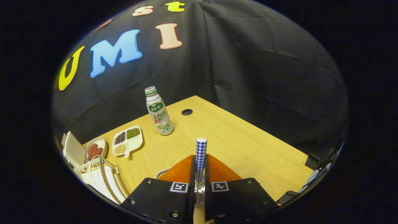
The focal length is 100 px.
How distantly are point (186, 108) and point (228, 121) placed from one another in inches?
9.32

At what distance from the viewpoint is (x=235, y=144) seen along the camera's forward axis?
306 millimetres

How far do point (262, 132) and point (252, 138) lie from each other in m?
0.061

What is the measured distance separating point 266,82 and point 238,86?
0.218 metres

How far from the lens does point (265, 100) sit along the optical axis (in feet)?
1.959

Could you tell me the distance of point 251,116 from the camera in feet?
2.462

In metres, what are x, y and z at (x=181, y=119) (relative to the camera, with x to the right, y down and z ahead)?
(-0.088, 0.018, 0.450)

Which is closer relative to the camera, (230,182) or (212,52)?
(230,182)

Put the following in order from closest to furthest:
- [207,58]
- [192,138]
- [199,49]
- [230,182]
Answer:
[230,182], [192,138], [199,49], [207,58]

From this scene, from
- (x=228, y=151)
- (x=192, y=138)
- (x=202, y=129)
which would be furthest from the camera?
(x=202, y=129)

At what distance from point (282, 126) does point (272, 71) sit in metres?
0.440

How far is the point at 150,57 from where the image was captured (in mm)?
465

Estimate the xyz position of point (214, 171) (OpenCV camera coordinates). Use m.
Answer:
(0.014, 0.067, 0.094)

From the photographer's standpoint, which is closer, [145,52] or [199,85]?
[145,52]

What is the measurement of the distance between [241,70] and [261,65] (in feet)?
0.512

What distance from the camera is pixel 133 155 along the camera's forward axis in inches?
10.96

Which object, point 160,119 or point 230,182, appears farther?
point 160,119

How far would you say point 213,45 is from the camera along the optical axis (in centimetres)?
59.3

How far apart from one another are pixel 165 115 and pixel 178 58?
518mm

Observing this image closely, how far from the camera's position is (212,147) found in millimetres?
307

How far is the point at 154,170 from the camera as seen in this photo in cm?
23.6

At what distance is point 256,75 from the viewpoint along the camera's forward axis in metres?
0.545

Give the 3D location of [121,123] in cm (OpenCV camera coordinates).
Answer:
(-51.1, 5.3, 50.7)
